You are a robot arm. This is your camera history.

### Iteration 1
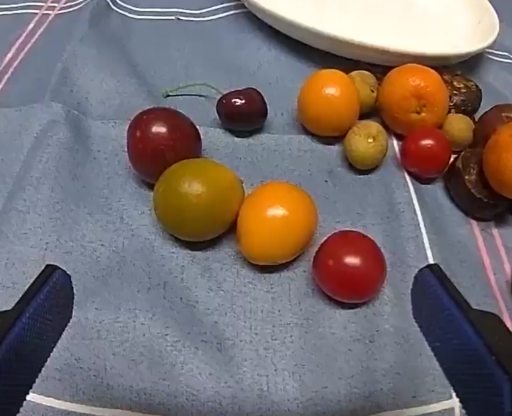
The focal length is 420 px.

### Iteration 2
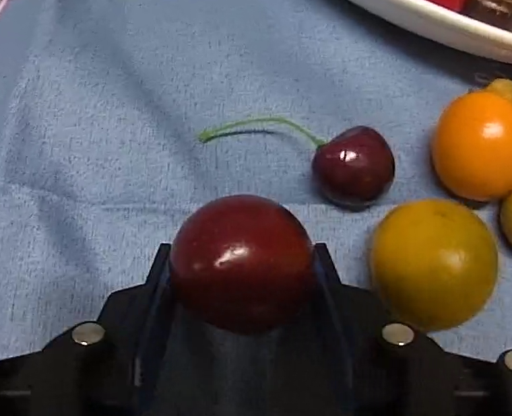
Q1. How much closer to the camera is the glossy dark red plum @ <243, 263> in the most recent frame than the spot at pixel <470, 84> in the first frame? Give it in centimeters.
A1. 15.3 cm


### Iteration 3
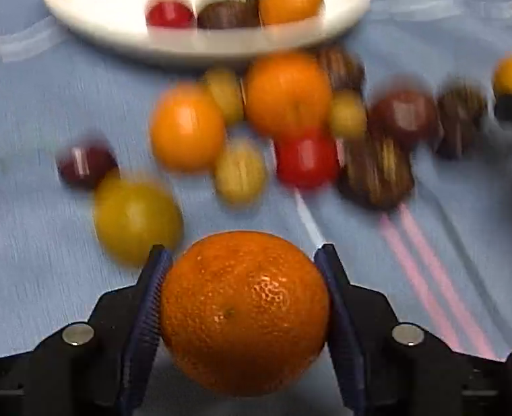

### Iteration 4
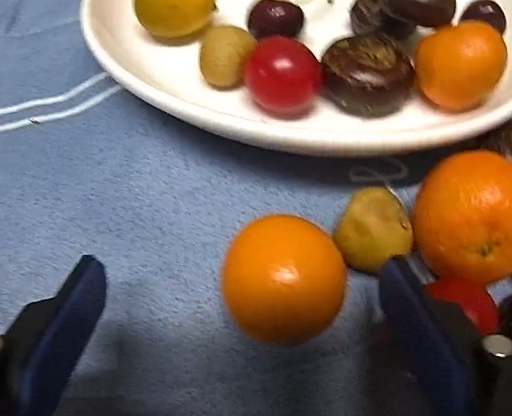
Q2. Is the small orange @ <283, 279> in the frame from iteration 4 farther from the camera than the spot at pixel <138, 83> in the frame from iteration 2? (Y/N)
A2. N

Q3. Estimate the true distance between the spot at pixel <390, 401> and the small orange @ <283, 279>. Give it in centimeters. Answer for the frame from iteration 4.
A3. about 5.6 cm

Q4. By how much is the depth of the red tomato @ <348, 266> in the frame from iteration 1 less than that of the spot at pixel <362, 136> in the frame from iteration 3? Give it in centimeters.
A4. 4.1 cm

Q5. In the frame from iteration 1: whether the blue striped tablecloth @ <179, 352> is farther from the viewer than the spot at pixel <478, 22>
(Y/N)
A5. N

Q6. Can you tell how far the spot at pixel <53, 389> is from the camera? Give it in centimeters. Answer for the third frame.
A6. about 6.1 cm

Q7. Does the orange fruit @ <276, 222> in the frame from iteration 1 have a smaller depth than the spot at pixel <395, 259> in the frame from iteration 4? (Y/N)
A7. N

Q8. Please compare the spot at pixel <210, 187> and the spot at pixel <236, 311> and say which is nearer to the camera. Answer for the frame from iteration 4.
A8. the spot at pixel <236, 311>

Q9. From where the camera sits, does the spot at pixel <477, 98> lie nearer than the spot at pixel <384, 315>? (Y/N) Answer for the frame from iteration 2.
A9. N

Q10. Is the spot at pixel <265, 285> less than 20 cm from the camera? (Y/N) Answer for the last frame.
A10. Y

